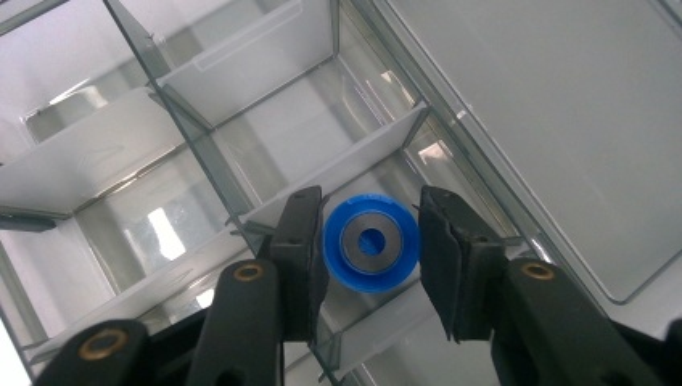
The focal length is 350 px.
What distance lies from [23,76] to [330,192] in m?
0.141

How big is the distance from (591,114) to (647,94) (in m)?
0.025

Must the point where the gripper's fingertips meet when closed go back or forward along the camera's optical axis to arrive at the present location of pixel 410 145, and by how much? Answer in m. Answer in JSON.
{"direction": "forward", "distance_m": 0.028}

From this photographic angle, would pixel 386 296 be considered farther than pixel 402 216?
Yes

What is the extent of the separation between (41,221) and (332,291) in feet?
0.361

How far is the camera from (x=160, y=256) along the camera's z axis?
0.443ft

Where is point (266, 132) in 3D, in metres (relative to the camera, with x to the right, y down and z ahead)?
(-0.030, -0.024, 0.143)

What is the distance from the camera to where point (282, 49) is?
12.2 cm

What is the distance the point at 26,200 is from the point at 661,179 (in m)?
0.228

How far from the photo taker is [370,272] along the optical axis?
95 mm

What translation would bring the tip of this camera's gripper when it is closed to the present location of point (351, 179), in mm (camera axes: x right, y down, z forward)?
(-4, -12, 26)

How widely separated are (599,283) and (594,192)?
0.034m

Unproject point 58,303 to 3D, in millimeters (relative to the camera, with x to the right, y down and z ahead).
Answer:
(-108, 42, 133)

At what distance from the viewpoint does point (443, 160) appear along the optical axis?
14.0 centimetres

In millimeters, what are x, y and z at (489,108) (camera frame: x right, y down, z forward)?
(59, -33, 139)

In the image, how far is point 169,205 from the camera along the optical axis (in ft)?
0.453

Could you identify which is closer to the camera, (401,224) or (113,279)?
(401,224)

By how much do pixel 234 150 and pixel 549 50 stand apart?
135 millimetres

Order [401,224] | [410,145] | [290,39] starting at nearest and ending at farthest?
1. [401,224]
2. [290,39]
3. [410,145]

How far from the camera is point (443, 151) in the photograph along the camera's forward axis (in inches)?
5.52

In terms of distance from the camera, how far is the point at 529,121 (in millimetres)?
138

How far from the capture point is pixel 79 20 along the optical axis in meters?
0.152

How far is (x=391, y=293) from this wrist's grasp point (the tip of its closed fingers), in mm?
41

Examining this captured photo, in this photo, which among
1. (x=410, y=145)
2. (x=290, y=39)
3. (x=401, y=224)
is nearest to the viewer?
(x=401, y=224)

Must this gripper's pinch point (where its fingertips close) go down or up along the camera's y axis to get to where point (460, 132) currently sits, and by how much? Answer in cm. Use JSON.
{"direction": "up", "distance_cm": 3.0}

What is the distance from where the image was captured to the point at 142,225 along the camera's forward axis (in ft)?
0.449

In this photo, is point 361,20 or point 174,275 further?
point 361,20
